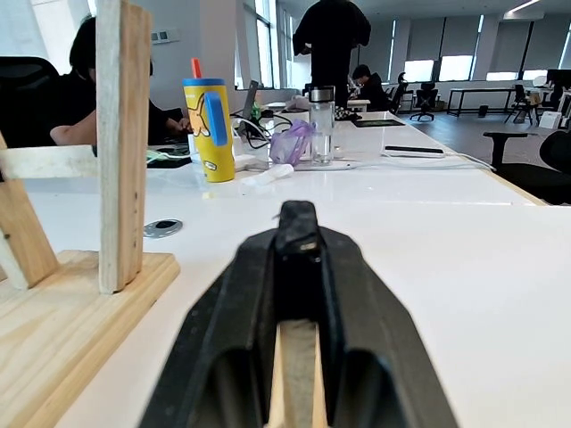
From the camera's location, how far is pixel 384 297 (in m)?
0.07

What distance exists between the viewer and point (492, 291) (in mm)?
227

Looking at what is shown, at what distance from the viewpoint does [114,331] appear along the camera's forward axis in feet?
0.64

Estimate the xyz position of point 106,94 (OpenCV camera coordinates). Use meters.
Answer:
(-0.121, -0.088, 0.179)

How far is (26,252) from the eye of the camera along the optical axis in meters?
0.24

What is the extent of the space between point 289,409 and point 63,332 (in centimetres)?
17.3

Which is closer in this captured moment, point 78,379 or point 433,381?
point 433,381

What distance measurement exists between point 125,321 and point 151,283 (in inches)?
1.54

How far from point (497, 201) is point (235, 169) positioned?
0.47 meters

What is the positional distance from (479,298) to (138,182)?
0.959ft

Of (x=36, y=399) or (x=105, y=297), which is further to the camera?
(x=105, y=297)

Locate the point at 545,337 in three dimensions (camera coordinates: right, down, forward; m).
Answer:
(0.178, 0.076, 0.185)

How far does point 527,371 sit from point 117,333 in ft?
0.90

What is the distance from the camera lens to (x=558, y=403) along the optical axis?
147 millimetres

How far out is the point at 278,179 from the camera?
1.731 feet

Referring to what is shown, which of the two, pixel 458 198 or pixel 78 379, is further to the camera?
pixel 458 198

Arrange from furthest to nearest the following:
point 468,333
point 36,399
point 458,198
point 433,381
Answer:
1. point 458,198
2. point 468,333
3. point 36,399
4. point 433,381

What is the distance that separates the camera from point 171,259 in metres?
0.27

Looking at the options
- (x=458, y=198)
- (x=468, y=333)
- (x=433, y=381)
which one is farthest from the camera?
(x=458, y=198)

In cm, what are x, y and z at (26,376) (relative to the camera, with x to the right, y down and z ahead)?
(-15.3, 8.7, 15.4)

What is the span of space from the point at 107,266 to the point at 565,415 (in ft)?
1.03

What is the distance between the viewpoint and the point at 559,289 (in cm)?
22.4

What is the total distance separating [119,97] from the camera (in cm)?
18.0
